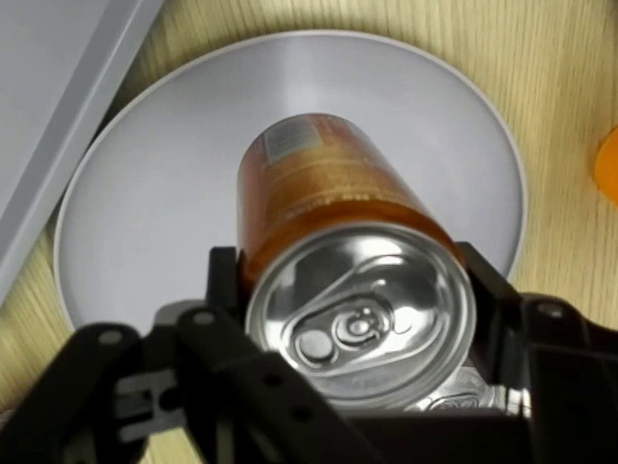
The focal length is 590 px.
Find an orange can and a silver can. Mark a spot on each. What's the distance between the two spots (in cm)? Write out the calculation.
Orange can: at (318, 183), depth ≈ 15.6 cm
Silver can: at (361, 307), depth ≈ 13.9 cm
Offset across the image ≈ 3.1 cm
Depth offset = 15.6 - 13.9 = 1.7 cm
Distance = √(offset across the image² + depth offset²) = √(3.1² + 1.7²) = 3.5 cm
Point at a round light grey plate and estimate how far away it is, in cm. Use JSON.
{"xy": [148, 211], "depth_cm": 32.0}
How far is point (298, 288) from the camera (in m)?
0.138
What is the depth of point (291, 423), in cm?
8.2
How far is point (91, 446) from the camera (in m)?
0.101
